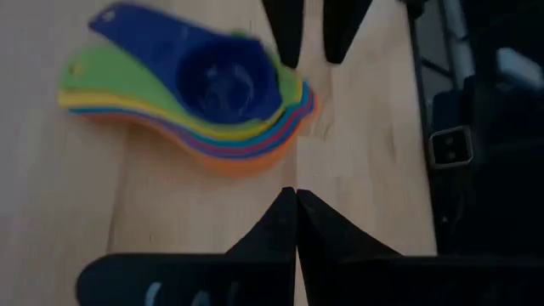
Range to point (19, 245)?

It's about 14.9 centimeters away.

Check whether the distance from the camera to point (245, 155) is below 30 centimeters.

Yep

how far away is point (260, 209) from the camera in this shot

Around 22.4 centimeters.

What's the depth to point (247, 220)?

It's 21.6 centimeters away.

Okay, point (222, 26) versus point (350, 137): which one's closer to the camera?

Should be point (222, 26).

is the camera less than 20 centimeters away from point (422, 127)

Nope

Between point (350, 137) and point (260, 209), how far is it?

Looks like 13.2 centimeters.

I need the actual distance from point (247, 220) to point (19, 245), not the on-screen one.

My estimate is 13.6 centimeters.

